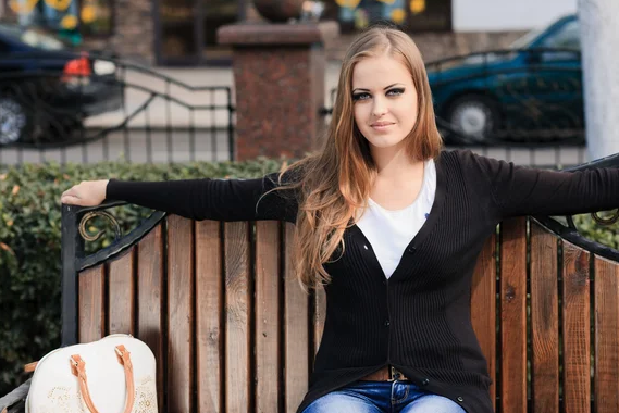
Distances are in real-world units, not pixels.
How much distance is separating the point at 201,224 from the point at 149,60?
18.9m

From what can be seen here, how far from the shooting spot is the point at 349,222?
3.25 m

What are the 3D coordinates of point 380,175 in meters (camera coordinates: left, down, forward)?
(-0.20, -0.09, 3.36)

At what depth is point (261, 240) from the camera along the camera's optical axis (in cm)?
359

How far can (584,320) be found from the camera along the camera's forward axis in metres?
3.45

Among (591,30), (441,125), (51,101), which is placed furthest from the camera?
(51,101)

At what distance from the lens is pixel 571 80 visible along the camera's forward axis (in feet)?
35.4

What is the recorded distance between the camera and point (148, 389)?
3.44 metres

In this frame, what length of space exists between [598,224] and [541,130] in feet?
23.2

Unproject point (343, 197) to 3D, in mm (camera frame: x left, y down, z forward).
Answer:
(-94, -26, 3264)

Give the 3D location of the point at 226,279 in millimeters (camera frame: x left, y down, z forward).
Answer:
(256, 227, 3621)

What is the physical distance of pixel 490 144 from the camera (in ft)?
27.1

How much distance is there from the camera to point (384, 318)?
10.5ft

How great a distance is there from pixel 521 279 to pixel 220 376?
3.21 feet

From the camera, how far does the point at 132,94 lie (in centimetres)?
1846

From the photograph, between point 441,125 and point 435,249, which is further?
point 441,125

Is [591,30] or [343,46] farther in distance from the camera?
[343,46]

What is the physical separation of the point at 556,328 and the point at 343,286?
2.26ft

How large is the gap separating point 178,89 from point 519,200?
1555 centimetres

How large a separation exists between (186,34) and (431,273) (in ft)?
63.7

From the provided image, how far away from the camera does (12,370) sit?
4665 mm

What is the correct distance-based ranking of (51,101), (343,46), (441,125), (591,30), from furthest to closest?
(343,46) → (51,101) → (441,125) → (591,30)

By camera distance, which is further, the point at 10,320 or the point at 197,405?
the point at 10,320
